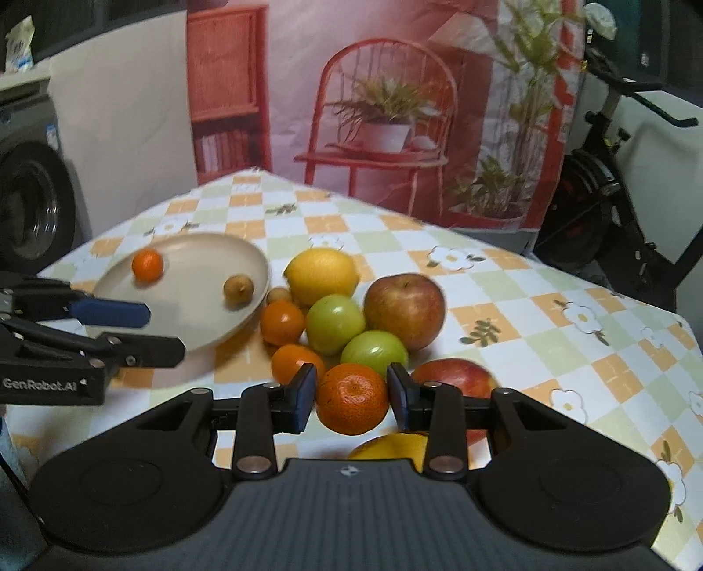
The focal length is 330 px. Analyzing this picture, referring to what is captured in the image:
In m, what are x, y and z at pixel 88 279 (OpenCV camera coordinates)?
(-0.327, -0.013, 0.316)

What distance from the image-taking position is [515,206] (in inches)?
41.86

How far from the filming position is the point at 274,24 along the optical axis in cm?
58.6

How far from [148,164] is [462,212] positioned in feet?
3.74

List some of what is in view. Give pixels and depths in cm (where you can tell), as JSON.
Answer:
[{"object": "beige plate", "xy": [246, 263], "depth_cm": 32.9}, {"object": "mandarin", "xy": [352, 399], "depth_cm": 12.6}, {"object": "table", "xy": [505, 281], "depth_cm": 35.7}, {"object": "washing machine", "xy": [30, 193]}]

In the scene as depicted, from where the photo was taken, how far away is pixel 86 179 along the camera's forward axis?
926 mm

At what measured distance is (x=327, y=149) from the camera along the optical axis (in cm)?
83.8

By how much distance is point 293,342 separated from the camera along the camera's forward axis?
247mm

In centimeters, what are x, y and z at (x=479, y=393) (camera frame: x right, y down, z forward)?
(7.3, 5.9, 16.8)

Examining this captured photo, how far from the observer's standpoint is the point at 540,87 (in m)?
0.79

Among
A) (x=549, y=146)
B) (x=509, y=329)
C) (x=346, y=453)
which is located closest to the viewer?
(x=346, y=453)

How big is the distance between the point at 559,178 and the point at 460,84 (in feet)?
2.03

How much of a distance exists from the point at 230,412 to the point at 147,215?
501mm

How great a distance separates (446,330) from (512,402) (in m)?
0.21

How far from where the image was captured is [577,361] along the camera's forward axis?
0.835ft

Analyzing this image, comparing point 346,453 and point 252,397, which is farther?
point 346,453

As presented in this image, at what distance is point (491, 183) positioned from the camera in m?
0.99
